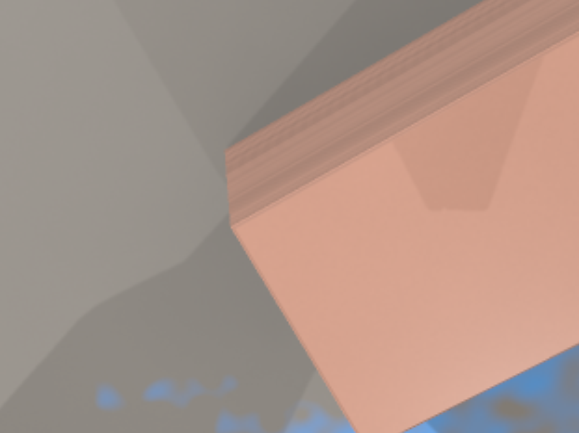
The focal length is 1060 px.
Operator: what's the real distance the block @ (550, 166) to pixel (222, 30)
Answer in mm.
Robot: 68 mm
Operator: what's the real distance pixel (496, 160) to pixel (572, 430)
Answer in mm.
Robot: 91 mm
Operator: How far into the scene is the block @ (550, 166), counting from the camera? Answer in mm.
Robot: 148 mm
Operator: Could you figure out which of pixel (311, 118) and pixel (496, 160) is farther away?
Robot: pixel (311, 118)
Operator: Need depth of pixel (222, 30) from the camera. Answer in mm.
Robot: 190 mm
